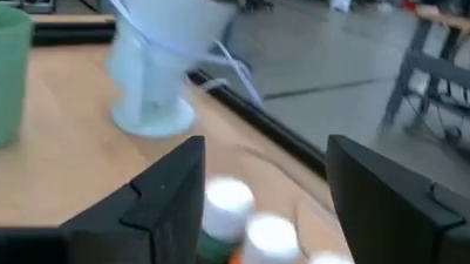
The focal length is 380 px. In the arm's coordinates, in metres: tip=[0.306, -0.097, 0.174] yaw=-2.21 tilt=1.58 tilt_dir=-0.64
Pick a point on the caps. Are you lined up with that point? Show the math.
Caps: pixel (250, 225)
Spot straight below the gripper: below the image
Error right in the image ~ 0.011 m
Error up in the image ~ 0.058 m
Image right, in the arm's axes = (cos(yaw), sin(yaw)) = (cos(-2.21), sin(-2.21)) = (-0.597, -0.803)
Image up, in the arm's axes = (-sin(yaw), cos(yaw)) = (0.803, -0.597)
Move = error right * image right + error up * image up = 0.011 * (-0.597, -0.803) + 0.058 * (0.803, -0.597) = (0.040, -0.043) m
New position = tip + move = (0.306, -0.097) + (0.040, -0.043) = (0.346, -0.140) m
Length of the move = sqrt(0.040**2 + (-0.043)**2) = 0.059 m
Lined up (within 0.02 m)? 0.059 >= 0.02, so no
